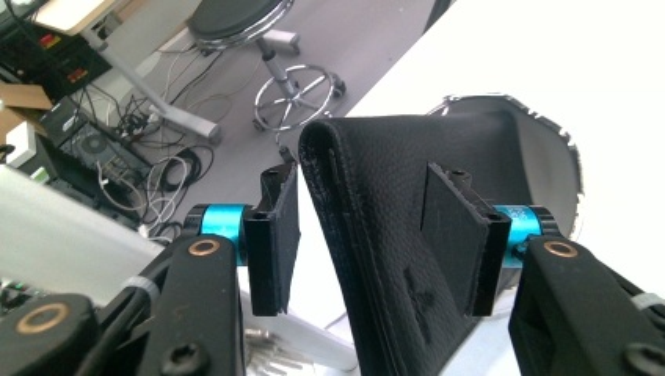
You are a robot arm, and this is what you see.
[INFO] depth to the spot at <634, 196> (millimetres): 258
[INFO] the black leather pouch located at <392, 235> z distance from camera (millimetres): 108
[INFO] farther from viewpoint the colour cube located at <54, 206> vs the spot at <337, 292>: no colour cube in this image
